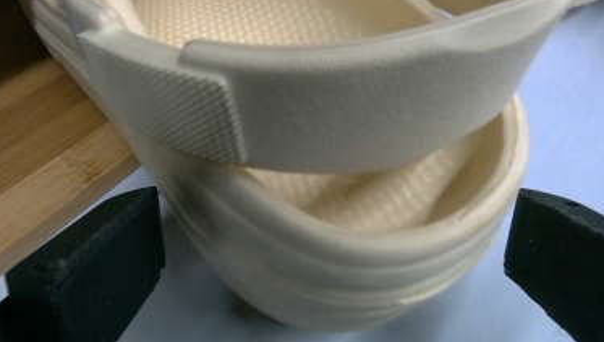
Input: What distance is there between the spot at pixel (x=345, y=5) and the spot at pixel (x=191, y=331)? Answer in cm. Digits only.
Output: 14.0
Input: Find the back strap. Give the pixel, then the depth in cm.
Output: (x=348, y=102), 5.5 centimeters
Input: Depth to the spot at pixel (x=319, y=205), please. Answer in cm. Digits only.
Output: 10.3
